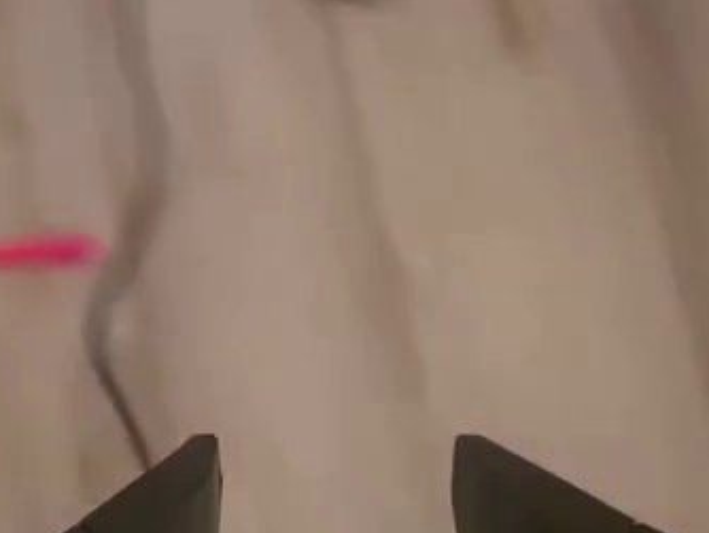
The lateral offset of the pink marker at (62, 249) from the gripper fingertips is 5.0 inches to the left.
The distance between the lens and the pink marker at (62, 249) is 14.9 inches.
